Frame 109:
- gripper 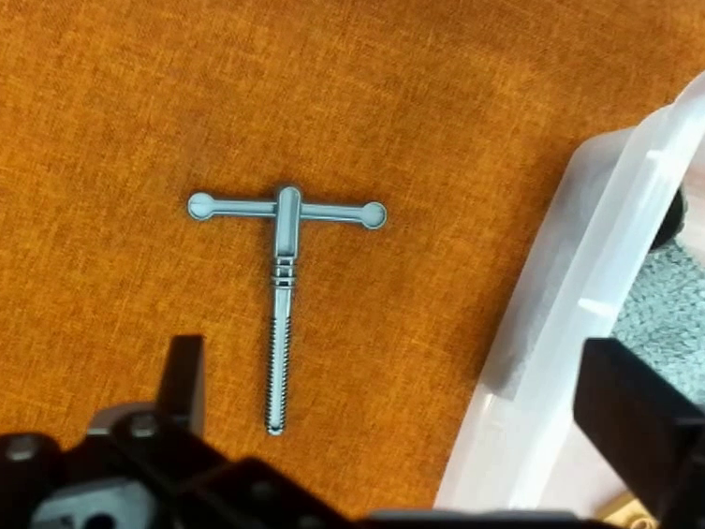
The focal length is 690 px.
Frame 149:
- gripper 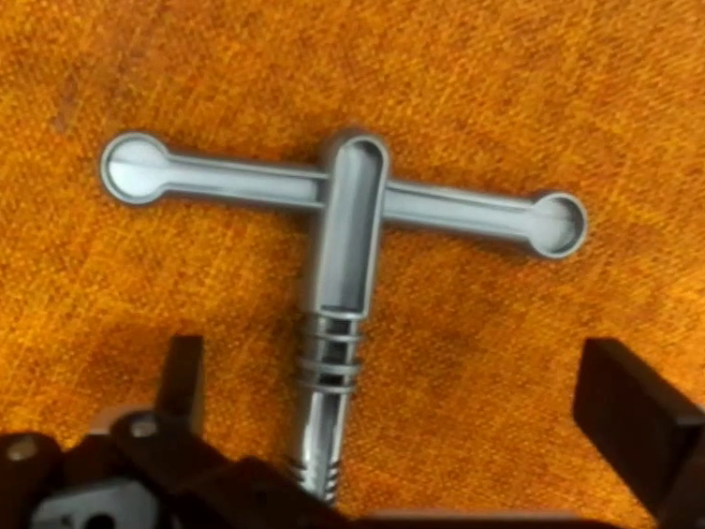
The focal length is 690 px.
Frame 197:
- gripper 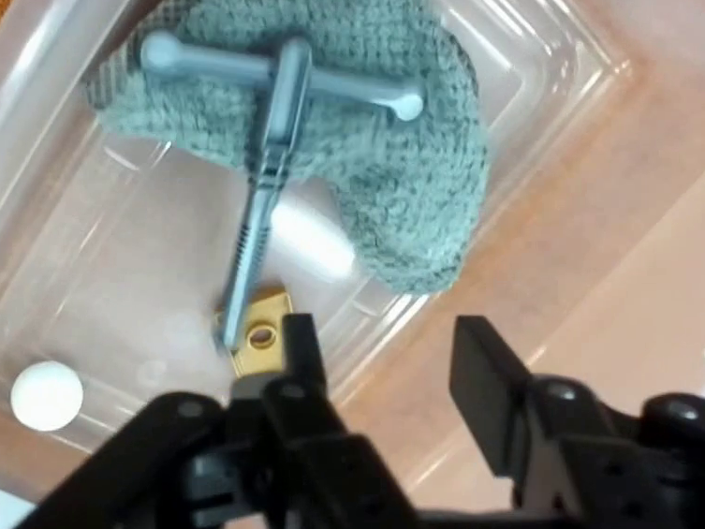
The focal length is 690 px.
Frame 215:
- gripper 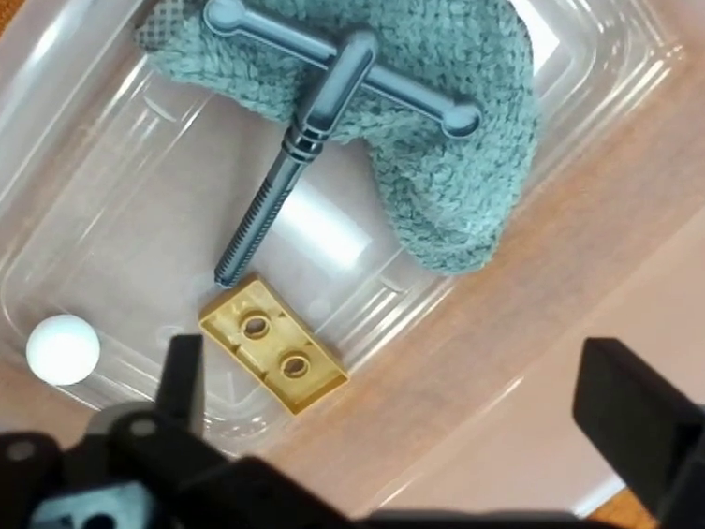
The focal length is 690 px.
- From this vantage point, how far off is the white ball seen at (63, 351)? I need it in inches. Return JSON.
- {"answer_in": 13.5}
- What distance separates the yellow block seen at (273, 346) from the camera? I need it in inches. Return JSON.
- {"answer_in": 14.4}
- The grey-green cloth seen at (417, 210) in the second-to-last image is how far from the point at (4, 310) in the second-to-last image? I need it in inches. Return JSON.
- {"answer_in": 8.6}
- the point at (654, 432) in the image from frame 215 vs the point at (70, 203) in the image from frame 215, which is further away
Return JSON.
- {"answer": "point at (70, 203) in the image from frame 215"}
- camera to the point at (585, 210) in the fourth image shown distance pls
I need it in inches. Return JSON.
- {"answer_in": 13.9}
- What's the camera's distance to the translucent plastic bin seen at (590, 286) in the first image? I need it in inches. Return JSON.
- {"answer_in": 11.9}
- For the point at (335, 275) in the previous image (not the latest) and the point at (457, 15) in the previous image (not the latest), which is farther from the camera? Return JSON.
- {"answer": "point at (335, 275) in the previous image (not the latest)"}
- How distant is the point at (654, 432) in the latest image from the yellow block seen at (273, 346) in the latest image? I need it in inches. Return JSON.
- {"answer_in": 9.8}
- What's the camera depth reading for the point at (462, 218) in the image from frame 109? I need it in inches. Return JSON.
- {"answer_in": 16.6}
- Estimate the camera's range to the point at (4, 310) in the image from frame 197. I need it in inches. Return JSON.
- {"answer_in": 13.4}
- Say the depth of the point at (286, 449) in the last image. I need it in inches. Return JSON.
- {"answer_in": 15.9}
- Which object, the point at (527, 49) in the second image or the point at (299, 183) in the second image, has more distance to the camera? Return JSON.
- {"answer": "point at (527, 49) in the second image"}
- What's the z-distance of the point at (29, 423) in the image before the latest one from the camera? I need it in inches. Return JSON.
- {"answer_in": 13.8}
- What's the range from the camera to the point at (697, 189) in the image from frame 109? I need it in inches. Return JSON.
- {"answer_in": 17.2}
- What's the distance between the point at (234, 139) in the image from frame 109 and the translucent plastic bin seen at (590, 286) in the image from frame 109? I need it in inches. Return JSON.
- {"answer_in": 7.9}
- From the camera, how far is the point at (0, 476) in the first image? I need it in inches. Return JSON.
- {"answer_in": 3.7}
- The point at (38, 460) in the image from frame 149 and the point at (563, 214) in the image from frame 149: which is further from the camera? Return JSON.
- {"answer": "point at (563, 214) in the image from frame 149"}
